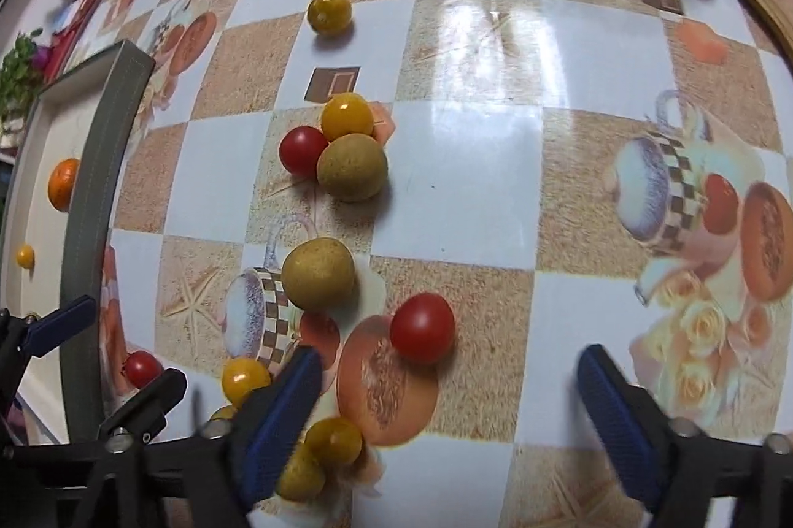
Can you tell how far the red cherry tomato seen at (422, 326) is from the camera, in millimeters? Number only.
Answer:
121
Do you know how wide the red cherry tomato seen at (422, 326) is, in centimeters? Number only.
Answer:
2.2
